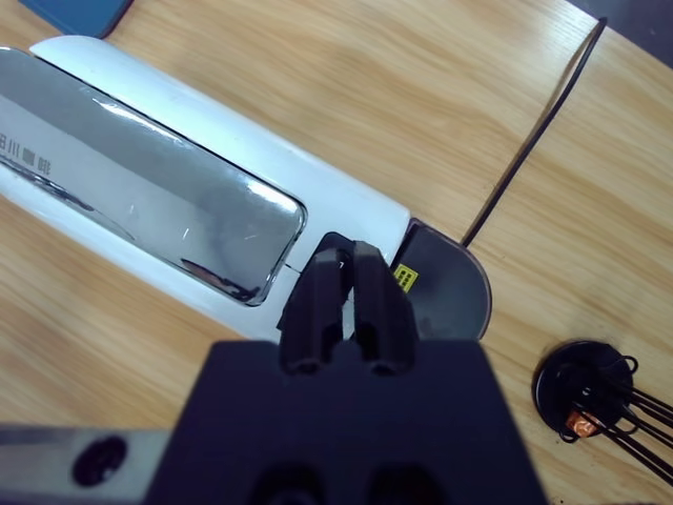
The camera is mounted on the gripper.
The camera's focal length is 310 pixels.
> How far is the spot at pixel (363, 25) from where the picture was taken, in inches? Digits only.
13.2
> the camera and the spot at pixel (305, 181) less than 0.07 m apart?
no
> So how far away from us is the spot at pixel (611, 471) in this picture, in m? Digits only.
0.354
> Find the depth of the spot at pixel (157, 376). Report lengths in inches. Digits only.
14.3
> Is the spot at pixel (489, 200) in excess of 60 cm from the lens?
no
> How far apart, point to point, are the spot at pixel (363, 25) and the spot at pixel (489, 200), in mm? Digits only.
233
